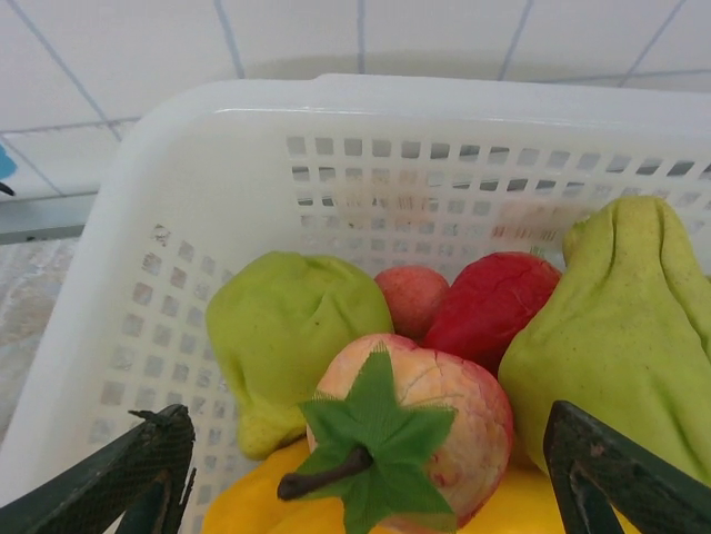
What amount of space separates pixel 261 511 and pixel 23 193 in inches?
10.23

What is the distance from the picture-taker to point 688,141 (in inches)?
5.57

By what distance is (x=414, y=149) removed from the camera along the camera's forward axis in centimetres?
16.0

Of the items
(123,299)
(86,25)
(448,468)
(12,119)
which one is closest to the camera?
(448,468)

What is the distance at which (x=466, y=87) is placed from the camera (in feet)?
0.48

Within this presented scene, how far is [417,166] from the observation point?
0.539ft

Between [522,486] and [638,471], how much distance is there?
7.6cm

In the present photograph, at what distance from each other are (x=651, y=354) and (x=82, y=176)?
0.31 metres

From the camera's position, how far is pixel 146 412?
0.14m

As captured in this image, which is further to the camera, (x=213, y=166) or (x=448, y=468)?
(x=213, y=166)

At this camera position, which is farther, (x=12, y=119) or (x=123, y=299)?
(x=12, y=119)

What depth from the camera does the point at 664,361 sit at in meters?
0.11

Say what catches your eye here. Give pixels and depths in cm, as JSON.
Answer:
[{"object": "red fruit", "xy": [489, 306], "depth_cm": 16.1}, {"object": "green leaf", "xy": [413, 432], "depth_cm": 9.2}]

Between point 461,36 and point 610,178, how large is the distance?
0.10 metres

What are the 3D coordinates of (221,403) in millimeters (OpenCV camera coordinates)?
(-55, 54, 174)

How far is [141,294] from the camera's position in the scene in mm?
139

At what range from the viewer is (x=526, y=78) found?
0.23 meters

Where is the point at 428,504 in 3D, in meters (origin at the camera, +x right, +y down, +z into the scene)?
(0.014, 0.049, 0.089)
